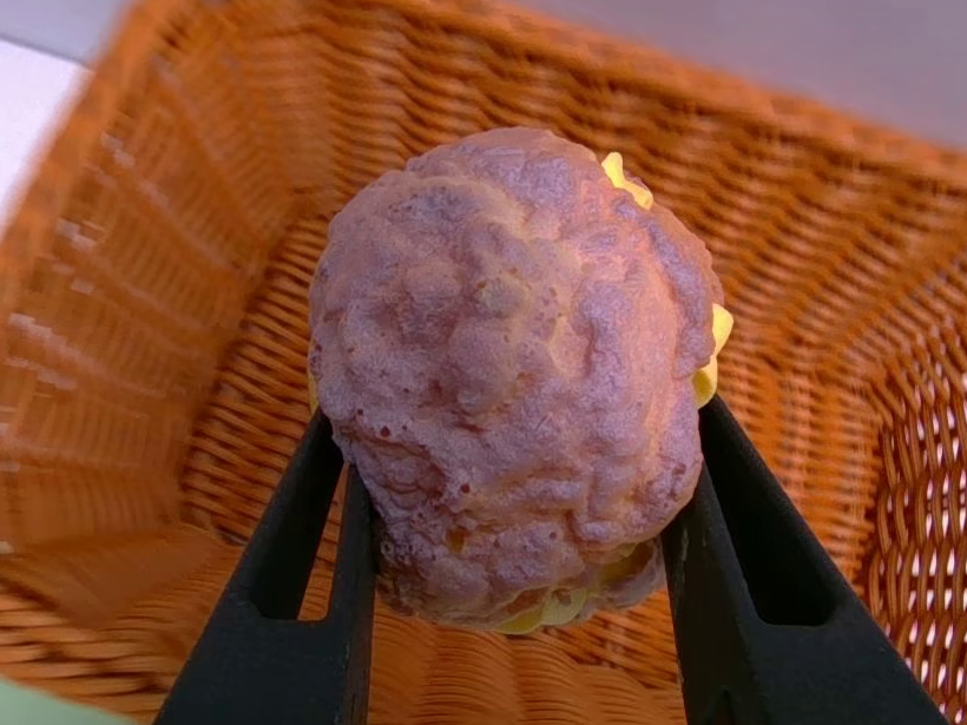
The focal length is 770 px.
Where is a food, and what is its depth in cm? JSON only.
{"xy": [508, 376], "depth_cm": 7.9}
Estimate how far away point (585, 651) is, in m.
0.24
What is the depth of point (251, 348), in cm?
25.8
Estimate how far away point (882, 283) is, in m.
0.24
